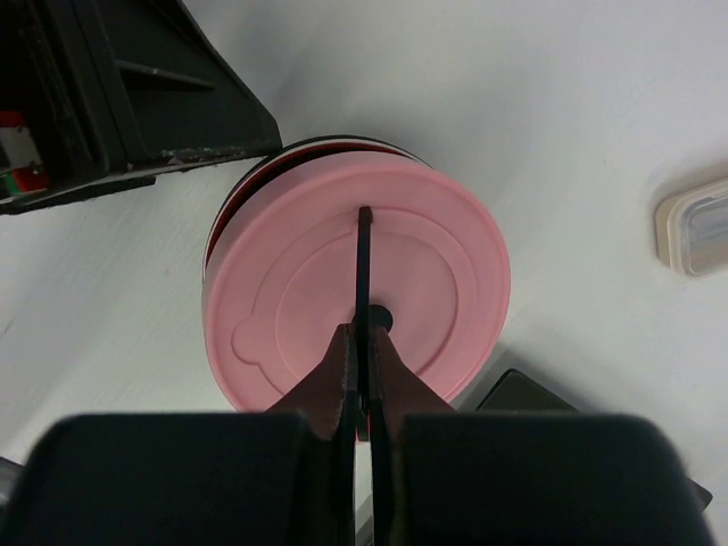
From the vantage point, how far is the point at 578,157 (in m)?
0.25

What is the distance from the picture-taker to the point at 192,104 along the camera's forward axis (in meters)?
0.14

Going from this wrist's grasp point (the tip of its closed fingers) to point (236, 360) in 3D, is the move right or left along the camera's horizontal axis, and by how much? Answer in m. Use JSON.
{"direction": "left", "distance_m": 0.045}

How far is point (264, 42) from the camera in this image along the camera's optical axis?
21.3 cm

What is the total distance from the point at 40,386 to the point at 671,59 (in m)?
0.40

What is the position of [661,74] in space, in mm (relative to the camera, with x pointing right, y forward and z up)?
(161, 243, 112)

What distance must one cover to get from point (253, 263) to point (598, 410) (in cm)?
27.5

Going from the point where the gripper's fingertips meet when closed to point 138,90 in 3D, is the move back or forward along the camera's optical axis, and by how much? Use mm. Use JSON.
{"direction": "back", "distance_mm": 31}

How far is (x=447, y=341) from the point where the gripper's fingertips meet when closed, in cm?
4.4

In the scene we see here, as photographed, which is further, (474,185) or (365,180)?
(474,185)

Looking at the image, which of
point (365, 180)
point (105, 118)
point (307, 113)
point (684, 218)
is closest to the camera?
point (105, 118)

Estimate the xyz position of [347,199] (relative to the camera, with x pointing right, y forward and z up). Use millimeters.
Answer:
(-7, 144, 25)

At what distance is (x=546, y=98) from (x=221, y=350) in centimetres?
20.9

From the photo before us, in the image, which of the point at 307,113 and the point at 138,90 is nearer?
the point at 138,90

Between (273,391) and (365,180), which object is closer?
(365,180)

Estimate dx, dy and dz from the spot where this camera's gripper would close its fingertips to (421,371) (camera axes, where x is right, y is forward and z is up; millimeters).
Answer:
(23, 33, -19)

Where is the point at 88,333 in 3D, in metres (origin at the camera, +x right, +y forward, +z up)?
(-0.156, 0.245, -0.031)

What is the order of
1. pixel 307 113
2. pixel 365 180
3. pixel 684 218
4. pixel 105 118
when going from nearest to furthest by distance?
pixel 105 118
pixel 365 180
pixel 307 113
pixel 684 218

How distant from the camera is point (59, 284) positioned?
0.770 feet

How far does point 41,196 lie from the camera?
0.374 ft

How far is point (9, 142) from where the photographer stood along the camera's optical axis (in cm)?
10.4

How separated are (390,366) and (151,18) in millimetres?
118

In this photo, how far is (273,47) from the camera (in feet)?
0.70

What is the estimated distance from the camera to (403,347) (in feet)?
0.57

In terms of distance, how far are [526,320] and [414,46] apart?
6.74 inches

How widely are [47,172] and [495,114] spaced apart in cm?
20.5

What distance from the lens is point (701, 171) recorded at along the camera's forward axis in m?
0.26
